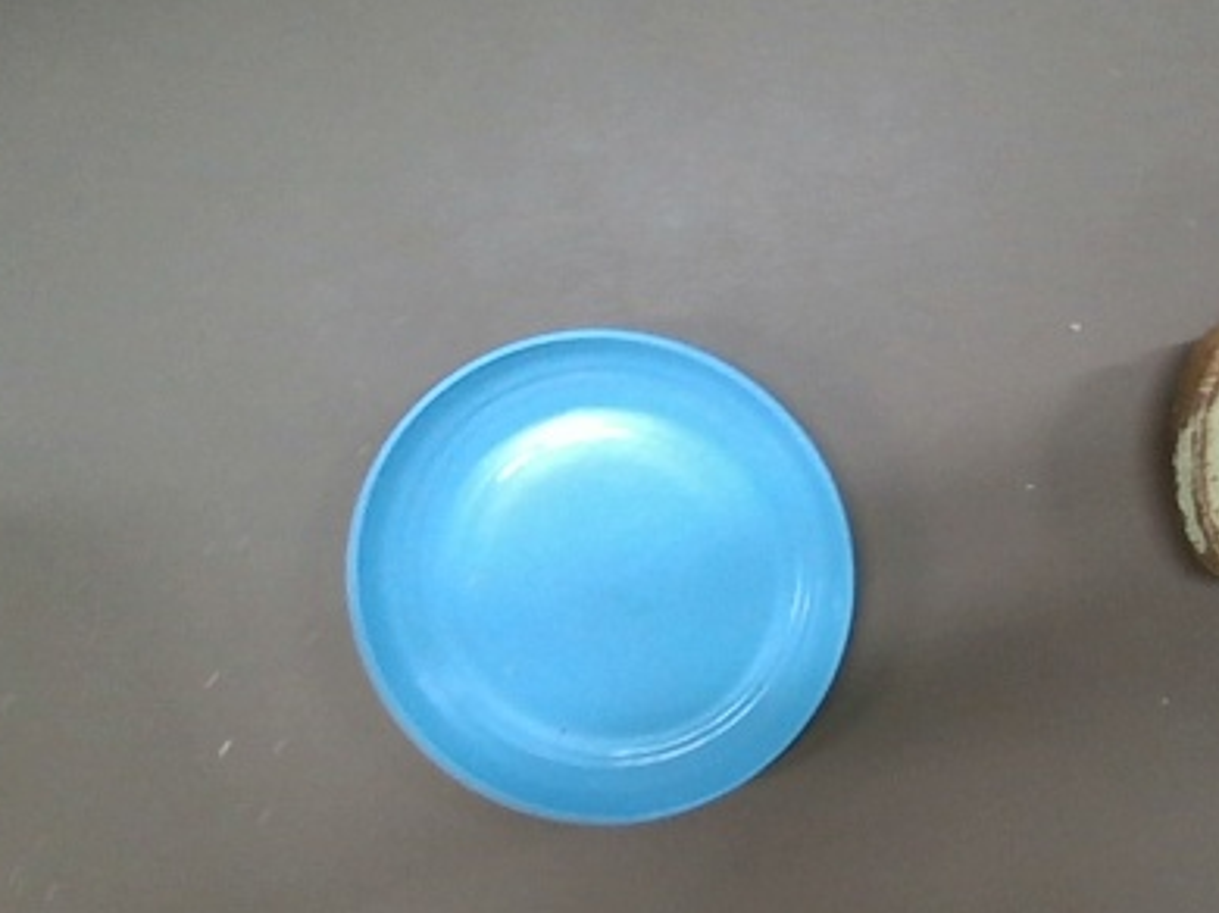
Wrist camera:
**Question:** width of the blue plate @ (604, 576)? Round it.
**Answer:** 20 cm

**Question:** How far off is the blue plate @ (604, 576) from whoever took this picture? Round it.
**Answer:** 50 cm

